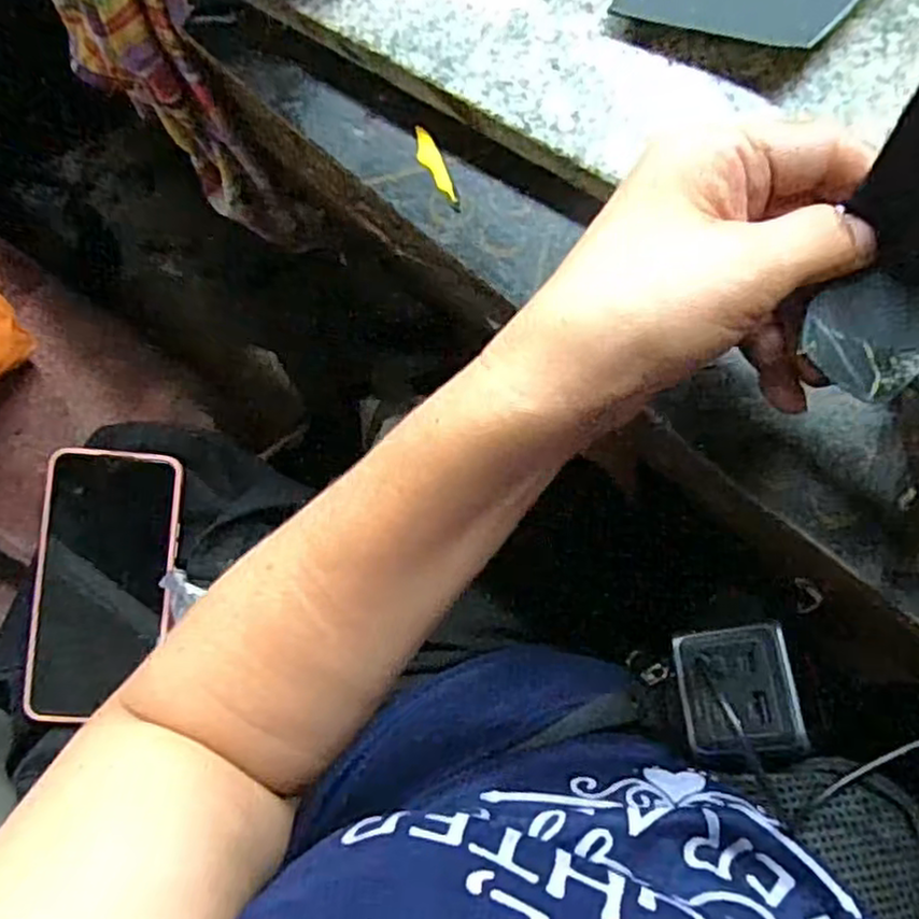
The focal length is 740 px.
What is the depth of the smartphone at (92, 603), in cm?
45.3
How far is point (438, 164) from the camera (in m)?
0.308
